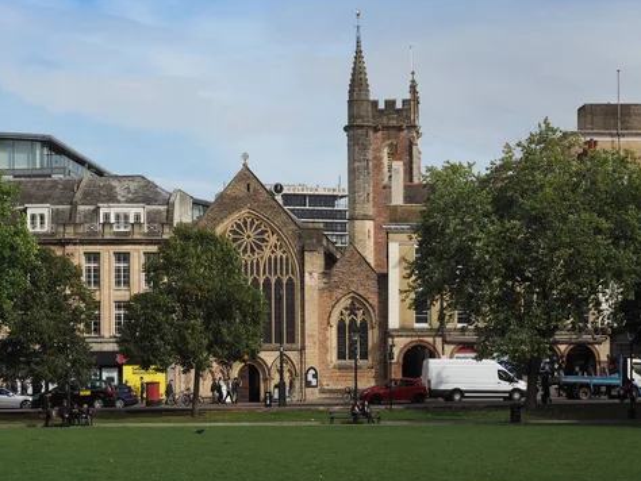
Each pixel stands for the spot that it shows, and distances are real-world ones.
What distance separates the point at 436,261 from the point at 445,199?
298 centimetres

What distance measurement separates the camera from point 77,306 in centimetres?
6719

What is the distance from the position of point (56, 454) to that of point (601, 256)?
30774 mm

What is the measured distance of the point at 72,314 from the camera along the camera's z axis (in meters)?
66.3

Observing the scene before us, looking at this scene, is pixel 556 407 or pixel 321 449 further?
pixel 556 407

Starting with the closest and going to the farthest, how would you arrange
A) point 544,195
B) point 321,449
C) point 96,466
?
point 96,466 → point 321,449 → point 544,195

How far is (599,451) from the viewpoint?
39.3 metres

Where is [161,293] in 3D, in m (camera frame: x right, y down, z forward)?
(-7.33, 2.46, 65.09)

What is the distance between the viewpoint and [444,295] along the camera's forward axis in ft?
224

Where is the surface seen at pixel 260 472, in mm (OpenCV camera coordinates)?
(-1405, 5410, 33048)

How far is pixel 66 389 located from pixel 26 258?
261 inches

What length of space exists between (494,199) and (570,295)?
20.9 ft

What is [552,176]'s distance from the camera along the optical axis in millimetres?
64227

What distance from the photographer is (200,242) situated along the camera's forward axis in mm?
67520

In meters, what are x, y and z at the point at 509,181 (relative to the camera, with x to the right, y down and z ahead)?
(8.91, -2.78, 66.94)

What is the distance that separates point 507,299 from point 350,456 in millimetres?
27633

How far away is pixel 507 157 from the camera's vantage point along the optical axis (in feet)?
220

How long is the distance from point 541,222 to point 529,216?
0.60 metres

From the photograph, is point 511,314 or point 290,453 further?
point 511,314

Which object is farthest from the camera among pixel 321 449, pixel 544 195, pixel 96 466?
pixel 544 195

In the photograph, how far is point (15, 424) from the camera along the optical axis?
199 ft

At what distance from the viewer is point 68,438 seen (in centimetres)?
4725
